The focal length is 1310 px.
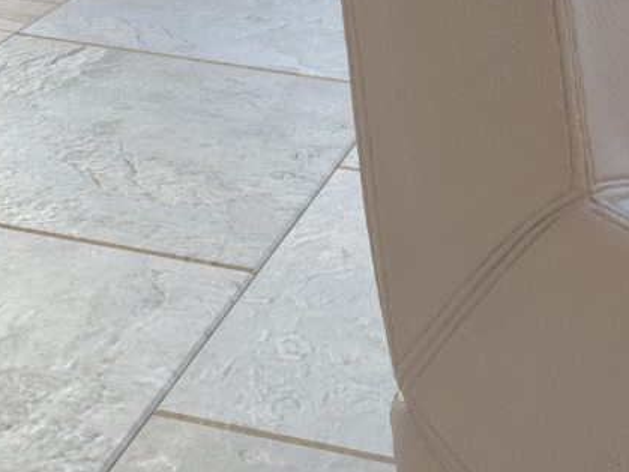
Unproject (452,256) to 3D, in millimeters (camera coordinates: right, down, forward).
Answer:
(75, 11, 727)

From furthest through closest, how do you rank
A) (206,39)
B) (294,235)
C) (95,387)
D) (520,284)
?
(206,39) > (294,235) > (95,387) > (520,284)

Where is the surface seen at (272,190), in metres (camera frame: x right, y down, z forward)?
(-0.06, -0.06, 1.93)

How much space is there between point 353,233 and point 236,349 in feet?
1.13

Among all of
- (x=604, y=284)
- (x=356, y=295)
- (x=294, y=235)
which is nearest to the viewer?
(x=604, y=284)

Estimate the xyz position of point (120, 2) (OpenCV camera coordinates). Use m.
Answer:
(-0.37, -0.43, 2.67)

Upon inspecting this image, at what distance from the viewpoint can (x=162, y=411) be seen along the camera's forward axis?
1.41 metres

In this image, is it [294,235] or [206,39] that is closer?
[294,235]

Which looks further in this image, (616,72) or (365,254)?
(365,254)

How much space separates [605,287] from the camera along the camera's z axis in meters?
0.64

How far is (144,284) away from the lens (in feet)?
5.46

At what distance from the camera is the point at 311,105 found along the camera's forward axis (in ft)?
7.31

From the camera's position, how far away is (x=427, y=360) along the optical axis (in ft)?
2.48

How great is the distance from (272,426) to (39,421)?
0.25 metres

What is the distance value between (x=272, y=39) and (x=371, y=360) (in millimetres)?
1112

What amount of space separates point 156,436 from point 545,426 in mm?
759

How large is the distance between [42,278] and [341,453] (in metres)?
0.51

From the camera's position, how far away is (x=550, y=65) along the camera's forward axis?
2.21 feet

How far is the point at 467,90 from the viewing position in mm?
700

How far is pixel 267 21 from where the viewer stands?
103 inches

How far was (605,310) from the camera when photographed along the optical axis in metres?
0.64

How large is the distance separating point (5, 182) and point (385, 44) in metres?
1.27

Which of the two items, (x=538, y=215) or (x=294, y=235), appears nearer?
(x=538, y=215)
